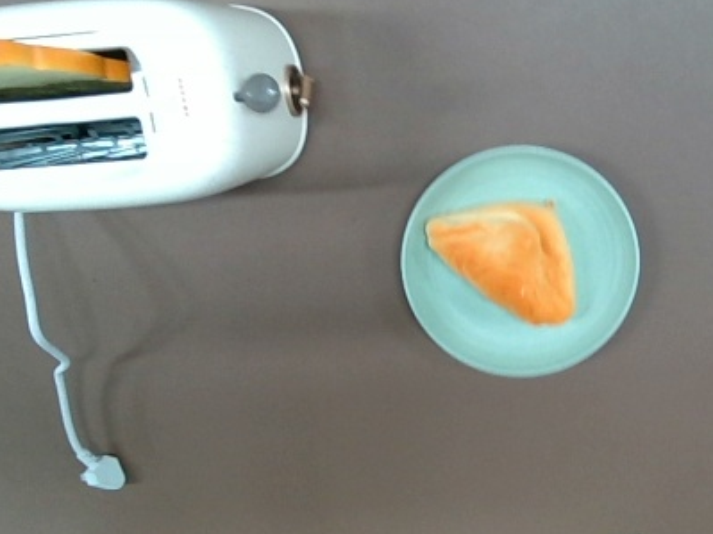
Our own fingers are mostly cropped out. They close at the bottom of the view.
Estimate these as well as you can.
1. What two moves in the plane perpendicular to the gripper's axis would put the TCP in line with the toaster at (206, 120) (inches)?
Move 5.8 inches left and 5.0 inches up.
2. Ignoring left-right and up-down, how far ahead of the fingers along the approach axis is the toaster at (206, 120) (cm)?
Estimated 28.9 centimeters.
